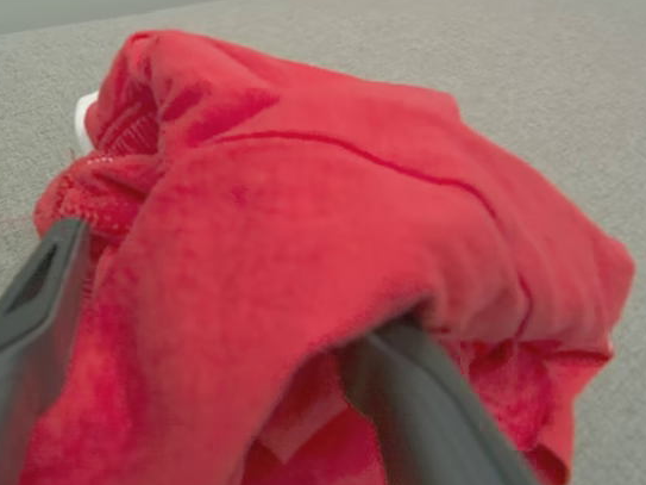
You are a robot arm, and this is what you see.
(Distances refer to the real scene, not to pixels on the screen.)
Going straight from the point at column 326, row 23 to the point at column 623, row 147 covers 18.6 cm.
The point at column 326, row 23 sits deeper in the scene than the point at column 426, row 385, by 30.6 cm.
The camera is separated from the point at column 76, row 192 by 12.2 cm.
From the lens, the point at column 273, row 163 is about 9.1 cm away.
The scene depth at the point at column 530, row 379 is 15.2 cm.
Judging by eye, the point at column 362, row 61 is 34.2 cm from the camera.
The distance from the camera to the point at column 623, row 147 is 33.6 cm.
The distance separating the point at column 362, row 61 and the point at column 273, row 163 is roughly 26.9 cm.
